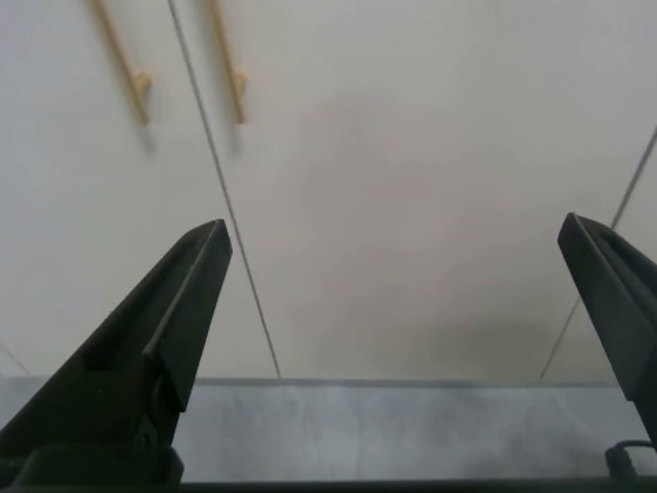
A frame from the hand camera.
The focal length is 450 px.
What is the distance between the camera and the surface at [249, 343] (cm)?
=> 62.1
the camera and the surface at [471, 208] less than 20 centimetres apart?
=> no
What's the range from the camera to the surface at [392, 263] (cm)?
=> 48.9
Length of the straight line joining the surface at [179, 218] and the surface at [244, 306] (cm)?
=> 14.9
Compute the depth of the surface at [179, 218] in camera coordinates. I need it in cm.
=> 46.3
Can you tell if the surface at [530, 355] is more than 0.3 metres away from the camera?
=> yes
